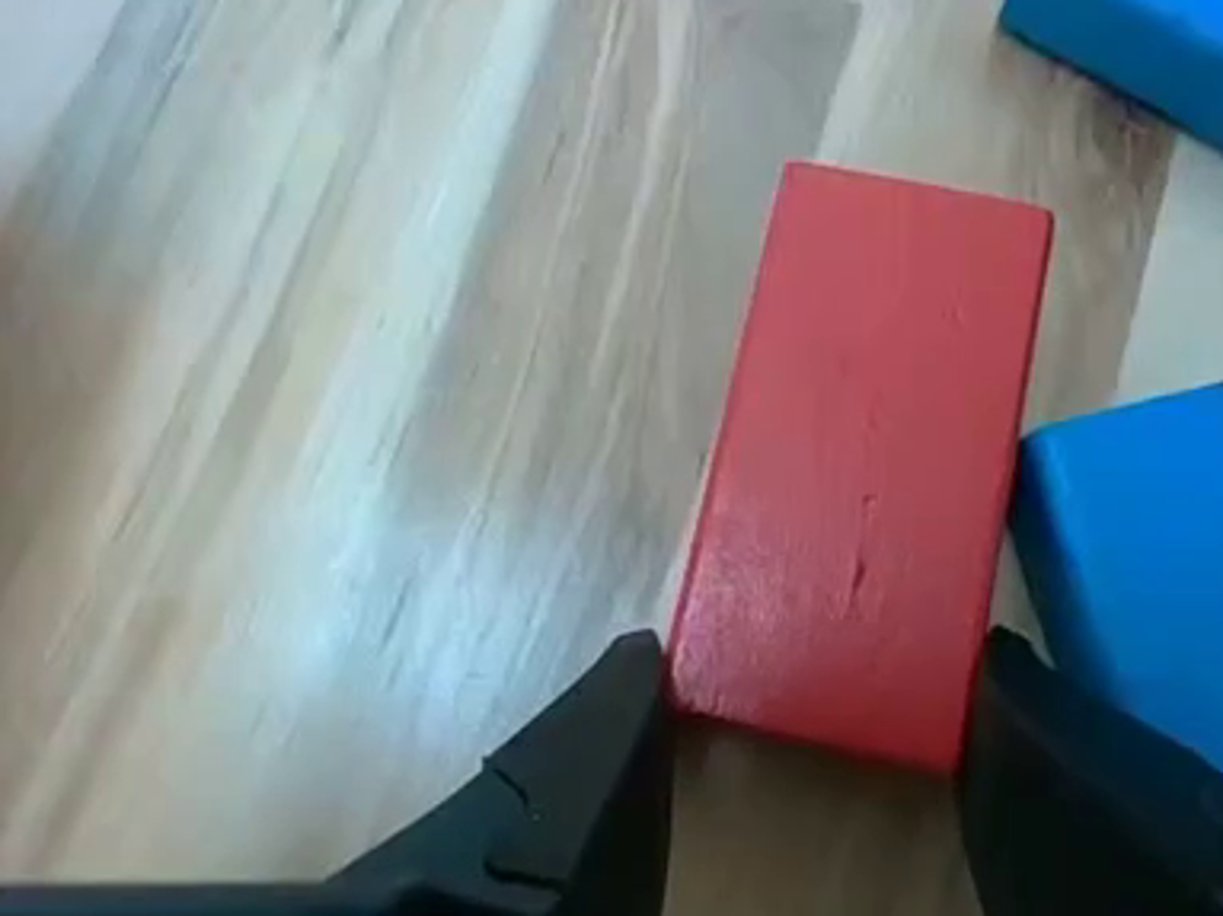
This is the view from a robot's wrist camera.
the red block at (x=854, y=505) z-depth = 10 centimetres
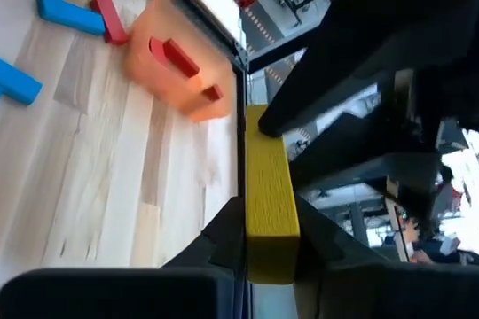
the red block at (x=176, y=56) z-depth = 50 centimetres
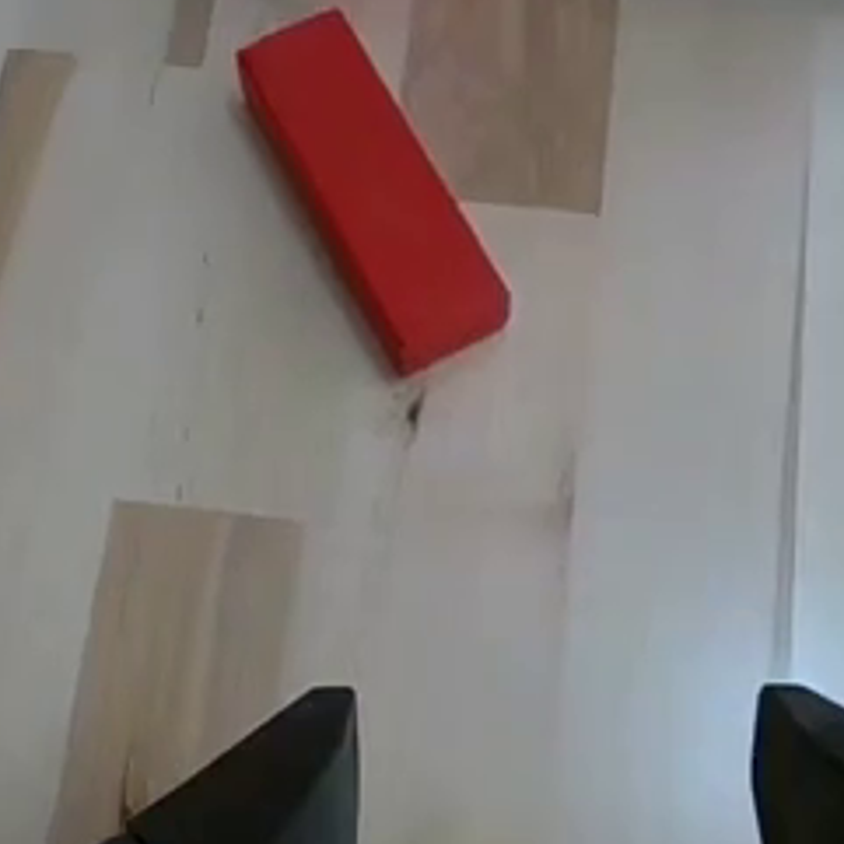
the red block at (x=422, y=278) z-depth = 22 centimetres
